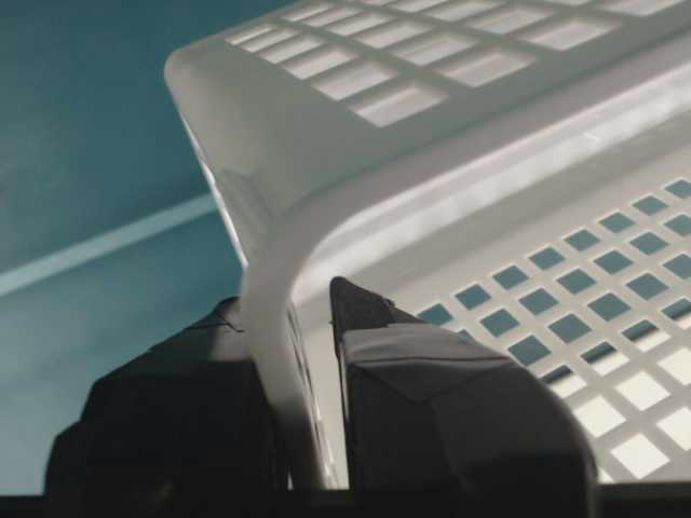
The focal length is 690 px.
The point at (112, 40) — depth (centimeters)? 43.4 centimeters.
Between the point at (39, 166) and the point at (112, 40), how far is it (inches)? 3.7 inches.
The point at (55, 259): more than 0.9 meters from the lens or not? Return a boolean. False
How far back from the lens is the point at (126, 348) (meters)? 0.500 meters.
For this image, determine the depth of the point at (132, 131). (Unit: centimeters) 45.5 centimeters.
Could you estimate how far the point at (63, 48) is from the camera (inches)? 16.8 inches.
